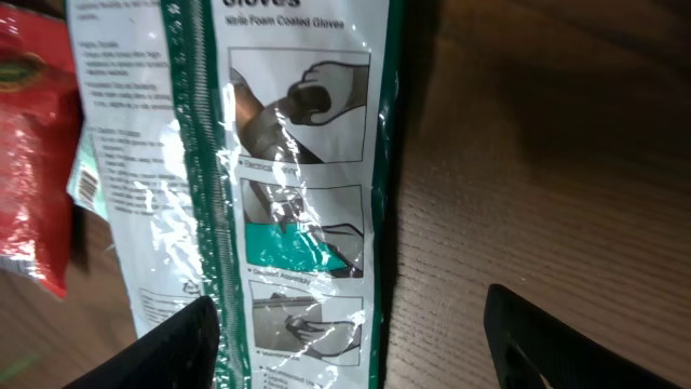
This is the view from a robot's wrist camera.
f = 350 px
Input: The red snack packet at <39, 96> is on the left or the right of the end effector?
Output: left
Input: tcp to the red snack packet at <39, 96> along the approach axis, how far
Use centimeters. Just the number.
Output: 11.4
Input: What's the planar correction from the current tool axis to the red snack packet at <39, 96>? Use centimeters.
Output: left 16.0, then up 4.1
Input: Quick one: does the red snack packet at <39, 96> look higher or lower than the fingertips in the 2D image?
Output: higher
